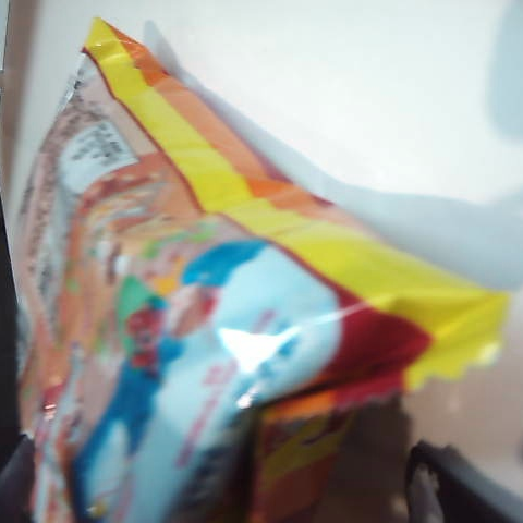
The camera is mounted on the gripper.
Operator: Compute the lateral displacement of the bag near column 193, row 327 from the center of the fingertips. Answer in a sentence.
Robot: The off-center distance of the bag near column 193, row 327 from the gripper centerline is 0.1 cm left.
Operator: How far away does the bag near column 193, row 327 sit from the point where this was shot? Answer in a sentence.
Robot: Looking through the camera, the bag near column 193, row 327 is about 7.1 cm away.
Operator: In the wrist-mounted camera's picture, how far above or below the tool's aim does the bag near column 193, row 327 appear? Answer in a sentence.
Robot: In the end effector's frame, the bag near column 193, row 327's up/down displacement from the approach line is 3.6 cm up.
